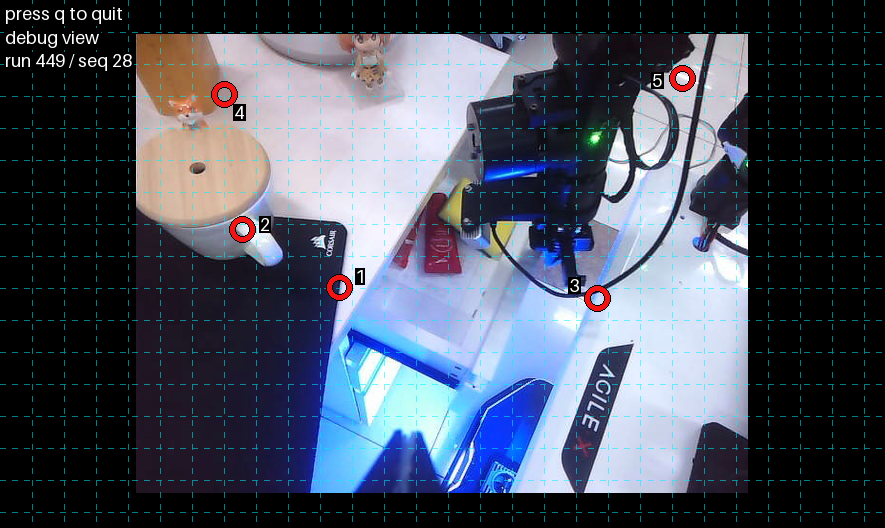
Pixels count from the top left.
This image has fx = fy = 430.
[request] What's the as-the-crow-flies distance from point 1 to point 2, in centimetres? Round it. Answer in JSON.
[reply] {"estimate_cm": 10}
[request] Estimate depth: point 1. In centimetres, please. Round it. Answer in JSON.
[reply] {"estimate_cm": 41}
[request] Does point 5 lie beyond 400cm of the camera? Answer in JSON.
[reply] {"estimate": false}
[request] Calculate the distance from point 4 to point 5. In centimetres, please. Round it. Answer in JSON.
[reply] {"estimate_cm": 185}
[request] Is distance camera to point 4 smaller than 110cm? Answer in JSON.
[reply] {"estimate": true}
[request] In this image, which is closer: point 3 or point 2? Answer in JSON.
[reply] {"estimate": "point 2"}
